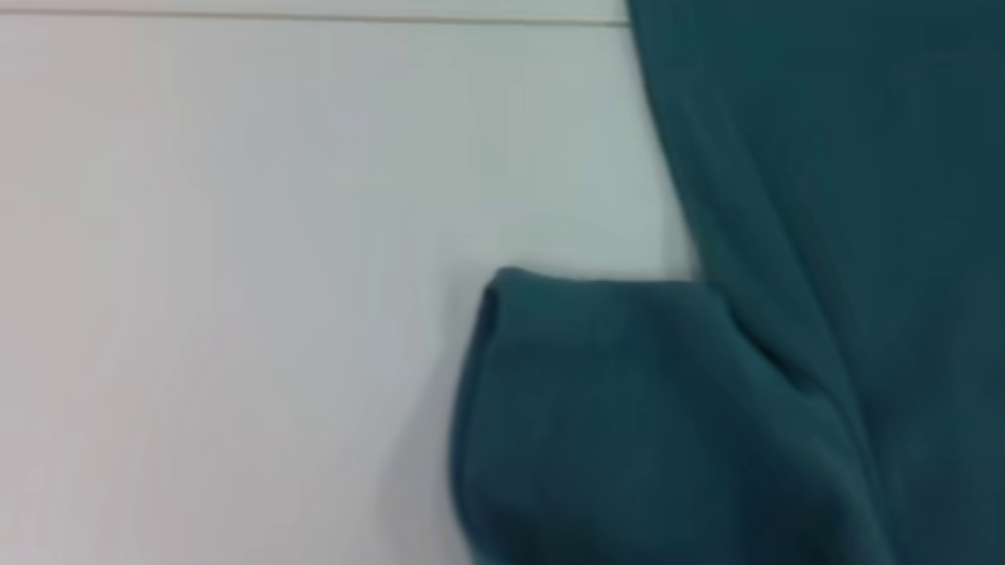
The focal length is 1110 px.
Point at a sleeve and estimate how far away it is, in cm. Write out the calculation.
Position in the image: (642, 462)
Edge pixels: (455, 438), (849, 438)
Size in pixels = 849 - 455 = 394 px
Physical size: about 8.9 cm
Distance from the camera = focal length * physical size / size in pixels = 1110 * 8.9 / 394 = 25.1 cm
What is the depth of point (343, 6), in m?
0.325
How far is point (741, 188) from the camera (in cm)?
29.7
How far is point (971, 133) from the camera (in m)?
0.317
